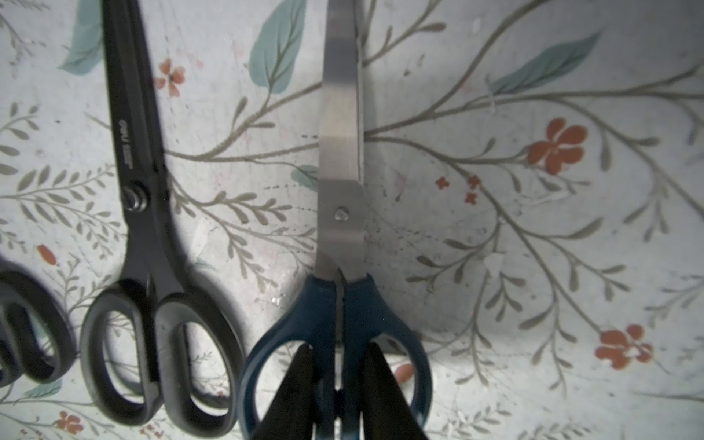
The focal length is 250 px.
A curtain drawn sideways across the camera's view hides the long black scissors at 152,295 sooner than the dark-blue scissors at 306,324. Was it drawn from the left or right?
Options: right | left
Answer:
left
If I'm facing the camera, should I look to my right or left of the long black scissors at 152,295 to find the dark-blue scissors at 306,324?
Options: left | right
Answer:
left
